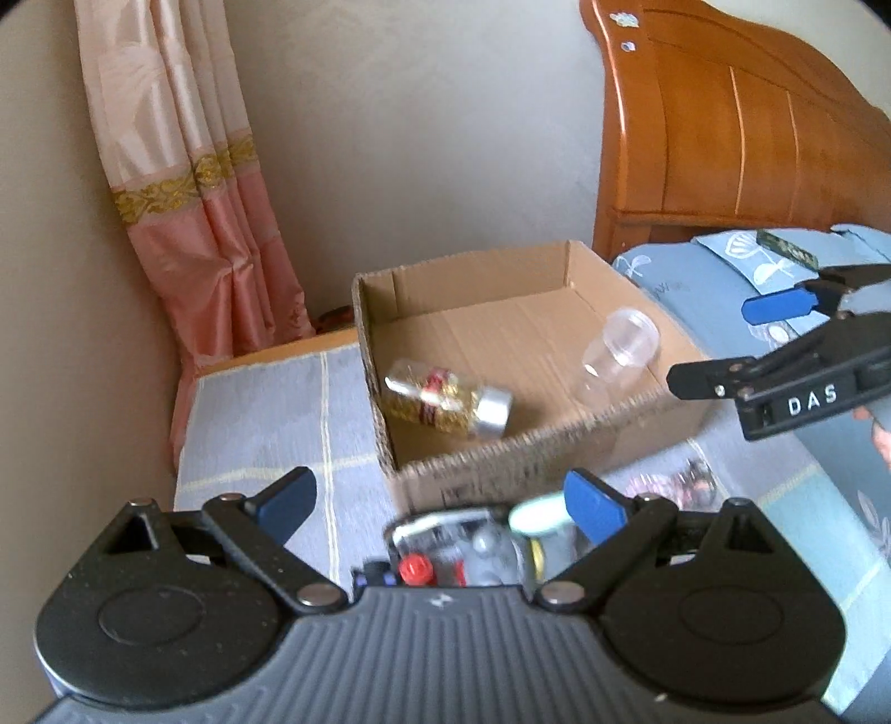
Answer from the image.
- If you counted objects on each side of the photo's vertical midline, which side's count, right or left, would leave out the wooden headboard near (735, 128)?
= left
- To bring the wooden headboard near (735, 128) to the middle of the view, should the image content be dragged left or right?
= left
